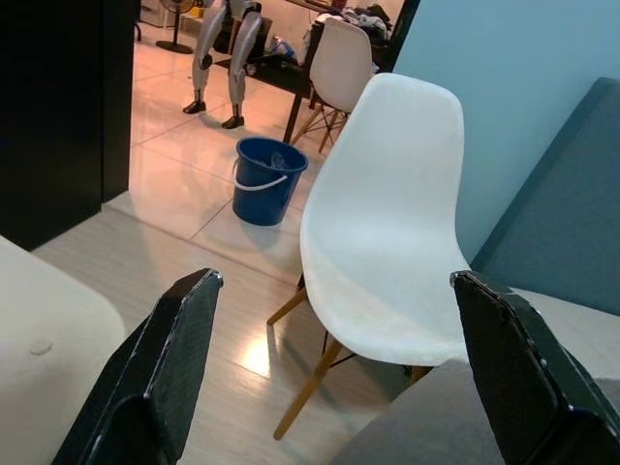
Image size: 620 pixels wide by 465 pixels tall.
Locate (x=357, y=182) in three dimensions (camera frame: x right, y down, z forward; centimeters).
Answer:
(9.3, -11.5, 91.7)

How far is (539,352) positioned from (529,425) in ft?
0.04

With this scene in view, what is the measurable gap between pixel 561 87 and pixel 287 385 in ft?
3.05

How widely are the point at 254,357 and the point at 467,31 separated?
915 mm

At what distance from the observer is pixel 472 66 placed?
2.900 feet

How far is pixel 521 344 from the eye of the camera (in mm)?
77

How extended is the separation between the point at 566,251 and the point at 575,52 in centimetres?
42.2

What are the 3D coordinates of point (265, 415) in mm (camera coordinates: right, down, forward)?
(-119, 418, 912)

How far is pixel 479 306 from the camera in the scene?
0.314 feet

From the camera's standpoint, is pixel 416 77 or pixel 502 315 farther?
pixel 416 77

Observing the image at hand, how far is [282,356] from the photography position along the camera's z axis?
106.0 cm

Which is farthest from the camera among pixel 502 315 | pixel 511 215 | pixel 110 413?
pixel 511 215

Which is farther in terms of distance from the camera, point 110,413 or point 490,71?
point 490,71

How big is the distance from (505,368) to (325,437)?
93.6cm

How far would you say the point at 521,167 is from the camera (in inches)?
37.49

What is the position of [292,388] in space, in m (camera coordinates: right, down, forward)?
(-0.063, 0.387, 0.987)

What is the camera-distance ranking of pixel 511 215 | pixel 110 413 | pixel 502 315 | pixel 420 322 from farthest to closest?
pixel 511 215 > pixel 420 322 > pixel 502 315 > pixel 110 413

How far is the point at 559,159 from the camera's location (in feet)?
2.91

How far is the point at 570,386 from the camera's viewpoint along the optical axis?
0.224ft

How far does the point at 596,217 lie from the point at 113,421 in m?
1.01

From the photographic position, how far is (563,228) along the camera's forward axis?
2.873 ft

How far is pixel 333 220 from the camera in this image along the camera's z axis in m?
0.91

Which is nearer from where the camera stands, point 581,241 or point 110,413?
point 110,413
